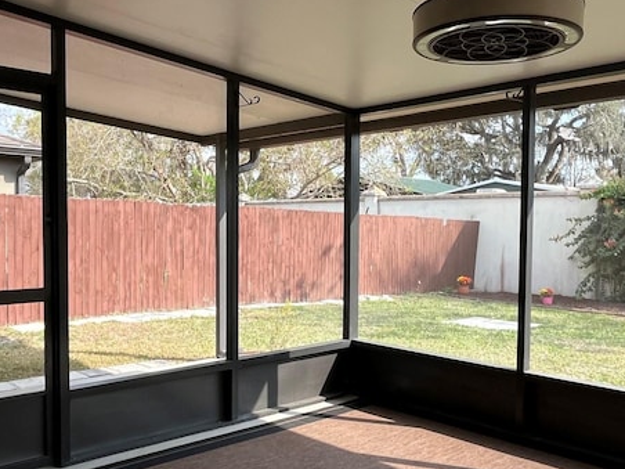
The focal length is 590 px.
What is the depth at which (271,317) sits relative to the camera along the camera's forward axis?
20.4 feet

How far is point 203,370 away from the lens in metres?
3.76

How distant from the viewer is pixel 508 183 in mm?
9739

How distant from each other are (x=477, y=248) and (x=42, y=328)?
22.4 feet

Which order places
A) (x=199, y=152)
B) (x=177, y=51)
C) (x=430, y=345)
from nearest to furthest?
(x=177, y=51)
(x=199, y=152)
(x=430, y=345)

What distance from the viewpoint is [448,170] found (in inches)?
479

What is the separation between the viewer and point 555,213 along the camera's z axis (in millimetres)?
8327

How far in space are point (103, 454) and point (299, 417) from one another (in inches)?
54.4

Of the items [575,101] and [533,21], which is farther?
[575,101]

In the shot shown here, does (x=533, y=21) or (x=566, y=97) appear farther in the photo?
(x=566, y=97)

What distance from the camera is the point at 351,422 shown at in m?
4.02

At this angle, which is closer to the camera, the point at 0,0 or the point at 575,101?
the point at 0,0

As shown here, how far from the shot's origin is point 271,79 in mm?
4143

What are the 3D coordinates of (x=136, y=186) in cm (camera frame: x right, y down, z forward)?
(-206, -56, 684)

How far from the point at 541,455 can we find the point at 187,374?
7.28 feet

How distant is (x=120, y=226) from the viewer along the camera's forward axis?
16.4 feet

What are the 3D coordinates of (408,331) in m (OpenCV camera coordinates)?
(1.22, 1.23, 7.39)

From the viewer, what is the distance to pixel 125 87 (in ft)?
13.0

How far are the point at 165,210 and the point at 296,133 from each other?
4.61ft

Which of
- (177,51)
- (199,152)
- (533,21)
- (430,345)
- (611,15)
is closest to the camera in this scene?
(533,21)

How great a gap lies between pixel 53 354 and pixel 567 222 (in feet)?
23.7

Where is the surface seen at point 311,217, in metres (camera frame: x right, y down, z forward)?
(-0.01, -0.18, 6.51)

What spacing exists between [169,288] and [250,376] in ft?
5.22
